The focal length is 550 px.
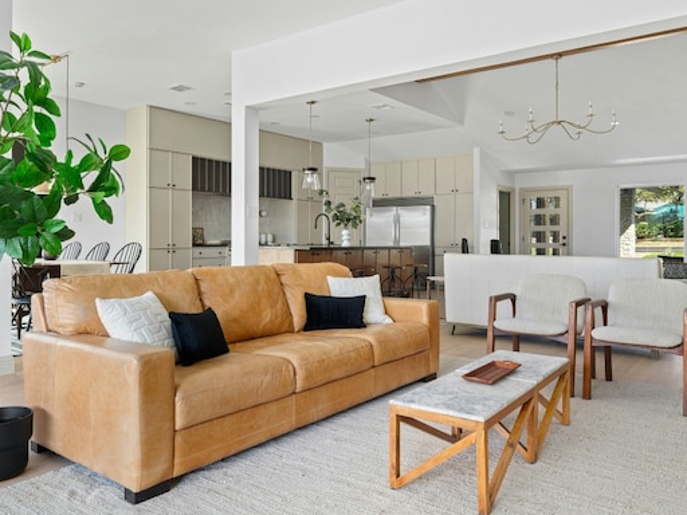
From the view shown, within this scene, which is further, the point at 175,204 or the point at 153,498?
the point at 175,204

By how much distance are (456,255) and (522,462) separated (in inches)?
135

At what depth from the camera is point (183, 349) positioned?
108 inches

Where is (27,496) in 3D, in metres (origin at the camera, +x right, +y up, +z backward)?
(-1.26, -0.96, -2.27)

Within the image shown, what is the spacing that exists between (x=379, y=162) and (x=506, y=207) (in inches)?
112

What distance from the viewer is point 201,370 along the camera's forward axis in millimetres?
2540

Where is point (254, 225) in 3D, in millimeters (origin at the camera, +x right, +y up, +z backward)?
(-966, 344, -6015)

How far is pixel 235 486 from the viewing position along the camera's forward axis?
2.35 metres

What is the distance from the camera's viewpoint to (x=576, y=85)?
7660 millimetres

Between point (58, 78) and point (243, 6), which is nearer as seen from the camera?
point (243, 6)

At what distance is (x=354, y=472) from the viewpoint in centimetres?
246

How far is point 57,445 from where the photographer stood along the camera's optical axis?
2567 millimetres

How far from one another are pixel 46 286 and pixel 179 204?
5.61m

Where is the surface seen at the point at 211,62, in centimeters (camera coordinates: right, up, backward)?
(-147, 217, -614)

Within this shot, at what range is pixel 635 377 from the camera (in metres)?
4.04

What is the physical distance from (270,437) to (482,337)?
3474 millimetres

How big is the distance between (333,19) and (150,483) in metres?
4.20

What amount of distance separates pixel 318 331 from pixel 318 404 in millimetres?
754

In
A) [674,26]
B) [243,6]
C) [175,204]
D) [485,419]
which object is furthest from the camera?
[175,204]

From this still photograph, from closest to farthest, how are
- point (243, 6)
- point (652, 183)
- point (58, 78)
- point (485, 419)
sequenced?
1. point (485, 419)
2. point (243, 6)
3. point (58, 78)
4. point (652, 183)

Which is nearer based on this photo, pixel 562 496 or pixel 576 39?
pixel 562 496

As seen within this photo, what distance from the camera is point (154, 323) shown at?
2.76 m

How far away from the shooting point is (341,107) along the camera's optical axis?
7327 mm
